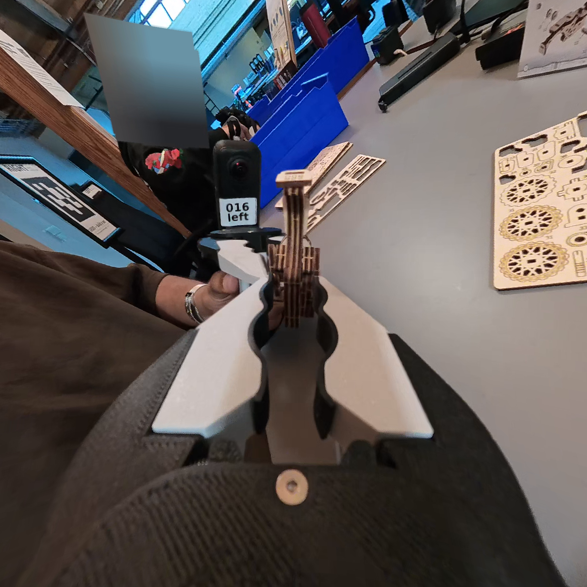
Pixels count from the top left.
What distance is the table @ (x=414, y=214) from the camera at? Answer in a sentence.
In this image, the depth of the table @ (x=414, y=214) is roughly 11.2 in.
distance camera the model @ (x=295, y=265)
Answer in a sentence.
The picture puts the model @ (x=295, y=265) at a depth of 5.9 in.
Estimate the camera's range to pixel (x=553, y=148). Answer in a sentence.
In this image, the depth of pixel (x=553, y=148) is roughly 8.7 in.
